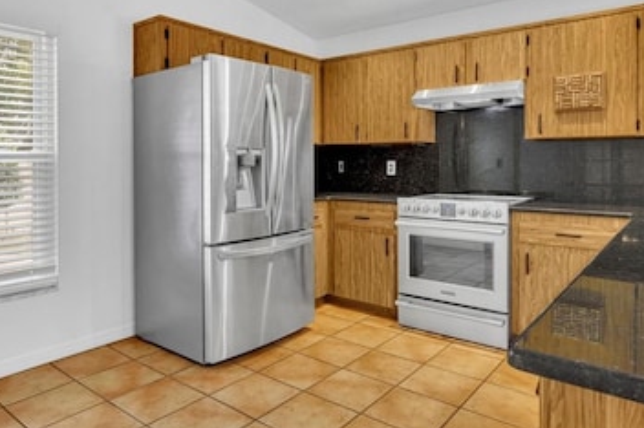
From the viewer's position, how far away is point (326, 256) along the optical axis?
407 centimetres

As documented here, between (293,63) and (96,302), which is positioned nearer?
(96,302)

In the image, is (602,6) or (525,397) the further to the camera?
(602,6)

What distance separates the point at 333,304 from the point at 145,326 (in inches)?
61.1

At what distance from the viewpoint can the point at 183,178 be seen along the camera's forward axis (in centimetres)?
288

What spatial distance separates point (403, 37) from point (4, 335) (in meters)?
3.60

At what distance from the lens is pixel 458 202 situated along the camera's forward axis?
10.9 feet

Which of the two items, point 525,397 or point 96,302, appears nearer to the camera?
point 525,397

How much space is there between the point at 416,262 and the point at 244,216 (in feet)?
4.40

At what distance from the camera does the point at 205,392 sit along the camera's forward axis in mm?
2631

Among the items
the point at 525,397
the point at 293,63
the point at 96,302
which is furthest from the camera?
the point at 293,63

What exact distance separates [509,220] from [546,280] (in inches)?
16.2

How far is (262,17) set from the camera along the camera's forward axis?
13.3 feet

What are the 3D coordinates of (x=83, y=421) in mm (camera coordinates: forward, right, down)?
(2357, -1110, 945)

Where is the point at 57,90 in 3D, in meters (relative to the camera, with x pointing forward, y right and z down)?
(2.83, -1.59, -0.75)

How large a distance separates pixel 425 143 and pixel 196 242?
2148 millimetres

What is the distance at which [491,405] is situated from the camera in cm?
251

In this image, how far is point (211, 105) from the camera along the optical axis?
8.91ft

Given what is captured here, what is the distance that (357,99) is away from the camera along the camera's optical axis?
13.7 feet

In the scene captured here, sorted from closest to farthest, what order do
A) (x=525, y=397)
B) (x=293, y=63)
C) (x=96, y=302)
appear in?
(x=525, y=397) < (x=96, y=302) < (x=293, y=63)

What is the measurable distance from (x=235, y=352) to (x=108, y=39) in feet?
7.02

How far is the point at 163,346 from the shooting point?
3164 millimetres

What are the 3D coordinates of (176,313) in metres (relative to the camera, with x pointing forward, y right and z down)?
(3.03, -0.89, 0.59)
